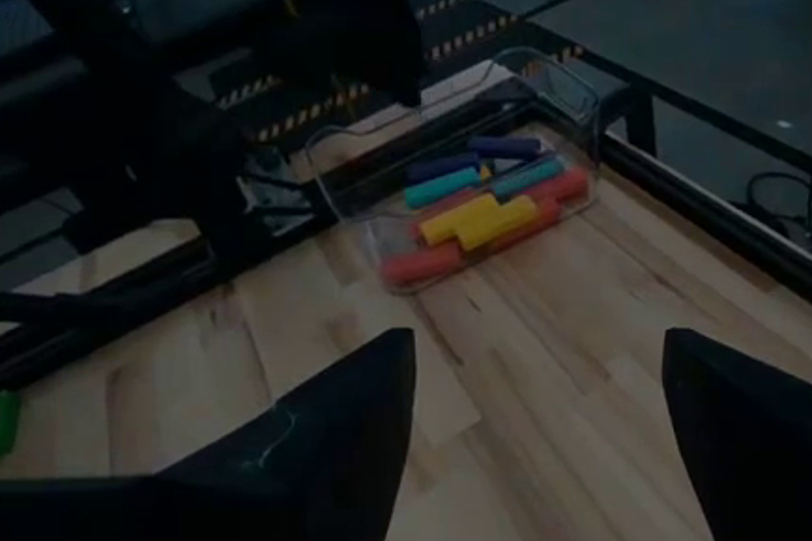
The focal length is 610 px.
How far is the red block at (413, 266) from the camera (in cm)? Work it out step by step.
Real size ≈ 7.6 cm
Opposite edges: (383, 275), (462, 253)
Size in pixels = √((462 - 383)² + (275 - 253)²) = 82 px
Depth = focal length · real size / size in pixels = 610 · 7.6 / 82 = 56.5 cm
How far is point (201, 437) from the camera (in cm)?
49.5
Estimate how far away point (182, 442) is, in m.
0.496
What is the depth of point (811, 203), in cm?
165.8
